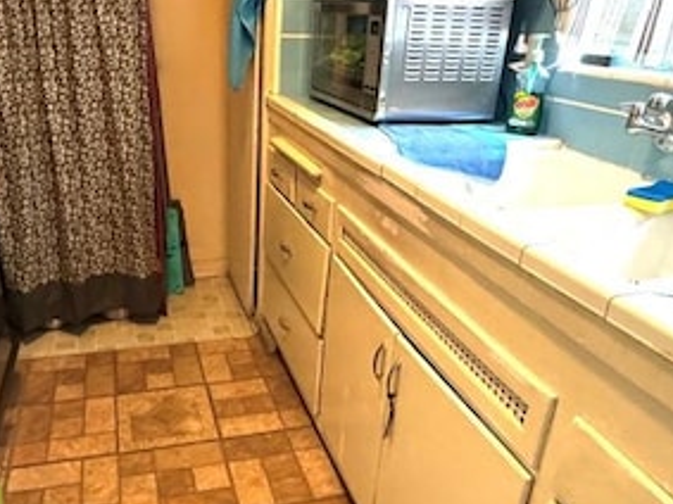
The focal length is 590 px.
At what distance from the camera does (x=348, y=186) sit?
4.73ft

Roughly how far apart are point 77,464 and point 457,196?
1.34 meters

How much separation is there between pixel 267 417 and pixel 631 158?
1.26 metres

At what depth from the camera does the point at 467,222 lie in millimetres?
927

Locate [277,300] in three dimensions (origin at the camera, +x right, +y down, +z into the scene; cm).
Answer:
(-22, 18, 206)

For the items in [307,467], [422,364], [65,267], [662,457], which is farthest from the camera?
[65,267]

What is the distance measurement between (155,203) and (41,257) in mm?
468

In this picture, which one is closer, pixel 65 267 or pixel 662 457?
pixel 662 457

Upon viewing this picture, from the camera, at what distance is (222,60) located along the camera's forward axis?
2.54 m

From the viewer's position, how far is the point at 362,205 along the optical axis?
54.1 inches

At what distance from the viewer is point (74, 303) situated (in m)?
2.20

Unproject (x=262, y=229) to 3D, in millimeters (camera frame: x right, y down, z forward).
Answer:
(-287, -72, 2170)

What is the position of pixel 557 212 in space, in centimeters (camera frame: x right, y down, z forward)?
(37, -6, 109)

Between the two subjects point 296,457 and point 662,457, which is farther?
point 296,457

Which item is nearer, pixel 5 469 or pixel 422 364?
pixel 422 364

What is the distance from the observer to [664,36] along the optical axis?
4.22 ft

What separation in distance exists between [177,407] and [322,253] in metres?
0.79

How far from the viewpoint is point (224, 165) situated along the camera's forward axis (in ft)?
8.81

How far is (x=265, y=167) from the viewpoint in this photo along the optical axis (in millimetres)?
2093

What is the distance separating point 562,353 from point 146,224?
69.9 inches

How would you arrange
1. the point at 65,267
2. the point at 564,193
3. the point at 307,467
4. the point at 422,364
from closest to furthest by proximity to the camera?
the point at 422,364 → the point at 564,193 → the point at 307,467 → the point at 65,267

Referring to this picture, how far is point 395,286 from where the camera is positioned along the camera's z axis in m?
1.21

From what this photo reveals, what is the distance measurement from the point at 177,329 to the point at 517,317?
1780mm
